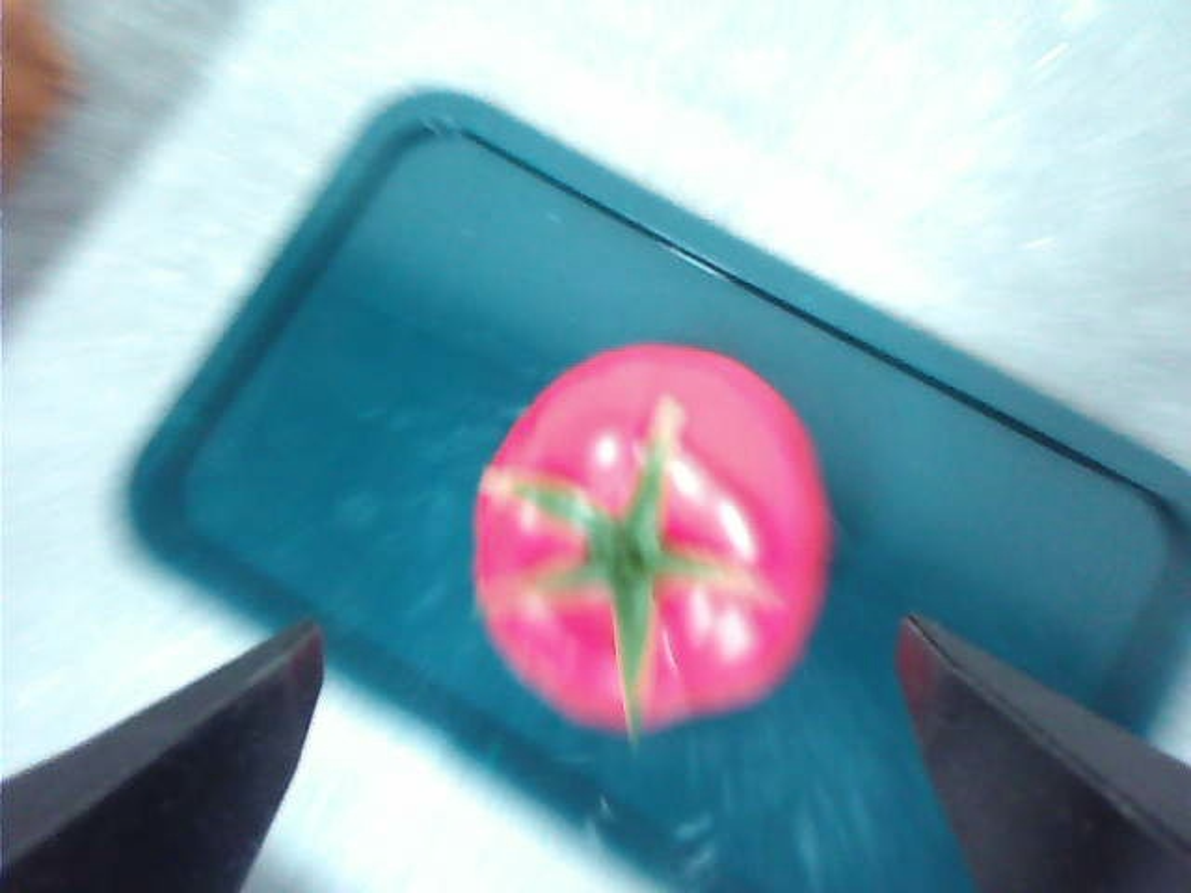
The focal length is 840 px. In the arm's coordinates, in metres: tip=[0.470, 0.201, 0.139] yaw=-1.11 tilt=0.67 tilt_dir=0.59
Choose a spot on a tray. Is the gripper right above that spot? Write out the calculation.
Tray: pixel (335, 371)
Spot straight below the gripper: (631, 656)
Offset right in the picture ≈ -0.087 m
Offset up in the picture ≈ 0.080 m
Picture right, in the arm's axes = (cos(yaw), sin(yaw)) = (cos(-1.11), sin(-1.11)) = (0.445, -0.896)
Picture up, in the arm's axes = (-sin(yaw), cos(yaw)) = (0.896, 0.445)
Move = offset right × picture right + offset up × picture up = -0.087 × (0.445, -0.896) + 0.080 × (0.896, 0.445) = (0.033, 0.114) m
New position = tip + move = (0.470, 0.201) + (0.033, 0.114) = (0.503, 0.315) m
Distance to move = √(0.033² + 0.114²) = 0.119 m
Lined up (within 0.02 m)? 0.119 ≥ 0.02, so no
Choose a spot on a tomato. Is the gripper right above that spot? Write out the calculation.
Tomato: pixel (646, 536)
Spot straight below the gripper: (631, 656)
Offset right in the picture ≈ 0.003 m
Offset up in the picture ≈ 0.021 m
Picture right, in the arm's axes = (cos(yaw), sin(yaw)) = (cos(-1.11), sin(-1.11)) = (0.445, -0.896)
Picture up, in the arm's axes = (-sin(yaw), cos(yaw)) = (0.896, 0.445)
Move = offset right × picture right + offset up × picture up = 0.003 × (0.445, -0.896) + 0.021 × (0.896, 0.445) = (0.020, 0.007) m
New position = tip + move = (0.470, 0.201) + (0.020, 0.007) = (0.490, 0.208) m
Distance to move = √(0.020² + 0.007²) = 0.021 m
Lined up (within 0.02 m)? 0.021 ≥ 0.02, so no
